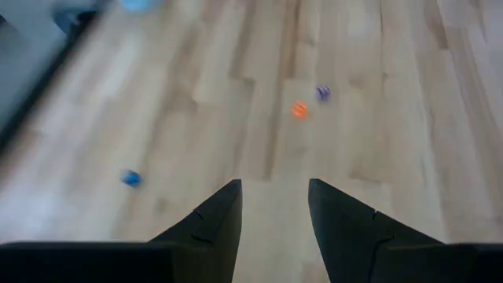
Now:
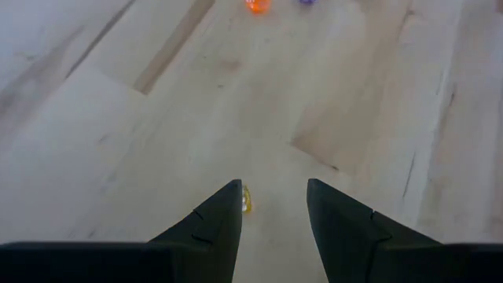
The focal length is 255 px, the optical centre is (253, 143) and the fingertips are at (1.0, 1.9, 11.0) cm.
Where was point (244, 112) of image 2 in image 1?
[319, 170]
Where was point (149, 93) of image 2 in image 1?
[271, 179]
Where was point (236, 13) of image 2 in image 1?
[293, 122]
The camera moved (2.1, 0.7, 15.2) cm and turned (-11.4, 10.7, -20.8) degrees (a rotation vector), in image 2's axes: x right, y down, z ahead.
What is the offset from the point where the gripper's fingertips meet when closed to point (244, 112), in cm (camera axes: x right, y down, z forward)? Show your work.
In image 1: (319, 170)
Lens distortion: small
With the camera's turn undone = (319, 170) rotated by (11.4, -10.7, 20.8) degrees = (266, 133)
Shift in x = 266 - 244 = 22 px
Pixels from centre = 266 - 253 = 13 px
Depth = (focal length * move right - pixels from centre * move ahead) / shift = (255 * 2.1 - 13 * 15.2) / 22 = (535.5 - 197.6) / 22 = 337.9 / 22 = 15.4 cm
Right of the camera = (x - centre x) * depth / focal length = (244 - 253) * 15.4 / 255 = -0.5 cm
Down from the camera = (y - centre y) * depth / focal length = (112 - 143) * 15.4 / 255 = -1.9 cm
From the fingertips = (right, down, depth) - fingertips = (-0.5, -1.9, 15.4) - (1.0, 1.9, 11.0) = (-1.5, -3.8, 4.4) cm
Between the fingers? no
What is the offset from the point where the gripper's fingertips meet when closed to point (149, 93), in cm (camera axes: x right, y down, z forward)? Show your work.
In image 1: (271, 179)
Lens distortion: small
With the camera's turn undone = (271, 179) rotated by (11.4, -10.7, 20.8) degrees = (219, 124)
Shift in x = 219 - 149 = 70 px
Pixels from centre = 219 - 253 = -34 px
Depth = (focal length * move right - pixels from centre * move ahead) / shift = (255 * 2.1 - (-34) * 15.2) / 70 = (535.5 - (-516.8)) / 70 = 1052.3 / 70 = 15.0 cm
Right of the camera = (x - centre x) * depth / focal length = (149 - 253) * 15.0 / 255 = -6.1 cm
Down from the camera = (y - centre y) * depth / focal length = (93 - 143) * 15.0 / 255 = -2.9 cm
From the fingertips = (right, down, depth) - fingertips = (-6.1, -2.9, 15.0) - (1.0, 1.9, 11.0) = (-7.1, -4.8, 4.0) cm
Between the fingers? no
